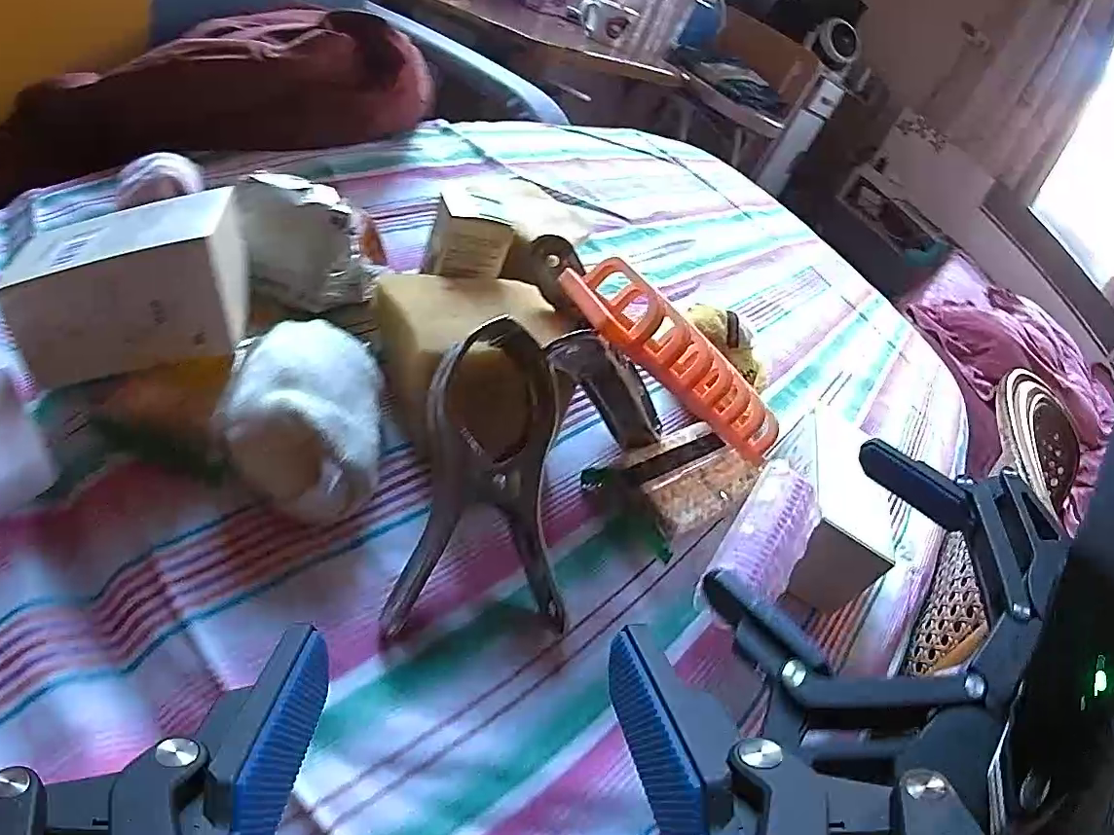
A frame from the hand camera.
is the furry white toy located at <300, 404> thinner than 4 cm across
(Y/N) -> N
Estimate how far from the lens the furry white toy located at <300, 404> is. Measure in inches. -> 7.4 in
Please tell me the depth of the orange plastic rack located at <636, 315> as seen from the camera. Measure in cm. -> 22.3 cm
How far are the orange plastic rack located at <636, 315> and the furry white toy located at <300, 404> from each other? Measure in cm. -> 13.2 cm
